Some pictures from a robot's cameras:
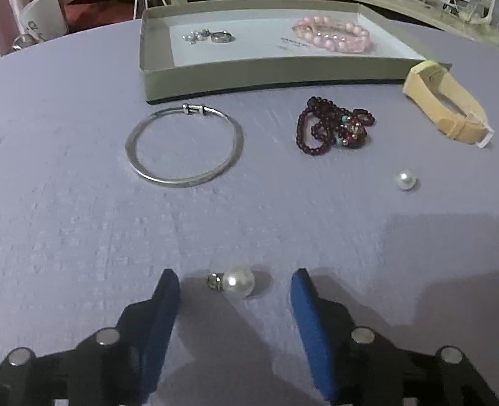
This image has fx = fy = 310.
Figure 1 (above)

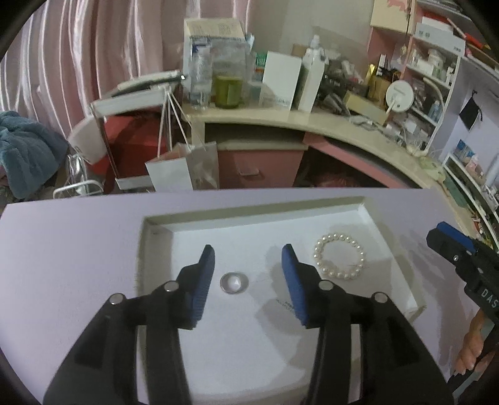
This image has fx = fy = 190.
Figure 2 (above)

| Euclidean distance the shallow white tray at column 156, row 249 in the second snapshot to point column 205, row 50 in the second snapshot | 19.2 in |
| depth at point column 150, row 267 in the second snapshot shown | 6.2 in |
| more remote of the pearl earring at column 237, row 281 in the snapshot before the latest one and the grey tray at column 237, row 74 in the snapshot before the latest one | the grey tray |
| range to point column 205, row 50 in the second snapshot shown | 14.7 in |
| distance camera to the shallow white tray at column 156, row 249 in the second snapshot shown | 7.0 in |
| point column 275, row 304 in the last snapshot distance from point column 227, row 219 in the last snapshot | 4.1 in |
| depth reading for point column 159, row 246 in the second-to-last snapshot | 5.5 in |
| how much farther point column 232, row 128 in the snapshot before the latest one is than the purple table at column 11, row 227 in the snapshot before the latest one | 2.2 in |
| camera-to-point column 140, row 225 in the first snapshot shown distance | 5.7 in |
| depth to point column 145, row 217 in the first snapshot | 5.8 in |
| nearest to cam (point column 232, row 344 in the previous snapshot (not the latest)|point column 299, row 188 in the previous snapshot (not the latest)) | point column 232, row 344 in the previous snapshot (not the latest) |
